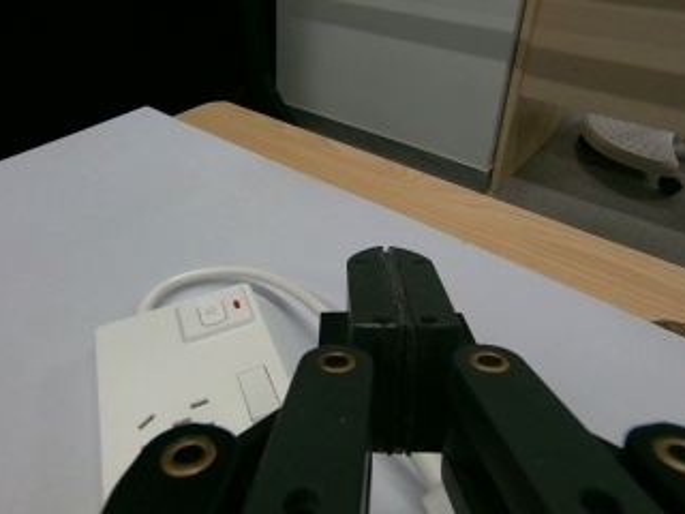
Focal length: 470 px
Question: closer to camera: point [621, 84] or the strip near [185, 371]?
Answer: the strip near [185, 371]

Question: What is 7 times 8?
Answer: 7 times 8 is 56.

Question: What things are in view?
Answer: power strip, cable, table, white sheet, black gripper, chair base

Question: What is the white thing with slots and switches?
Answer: a power strip

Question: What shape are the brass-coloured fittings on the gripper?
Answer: round rings

